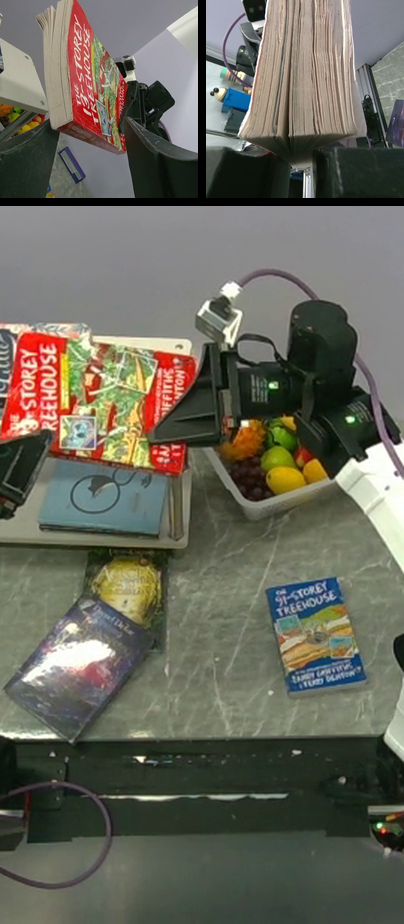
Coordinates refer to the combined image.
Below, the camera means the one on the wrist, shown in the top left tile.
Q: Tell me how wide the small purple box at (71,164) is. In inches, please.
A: 2.4in
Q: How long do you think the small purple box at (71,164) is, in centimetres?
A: 18.7cm
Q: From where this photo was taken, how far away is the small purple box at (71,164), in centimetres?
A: 84.2cm
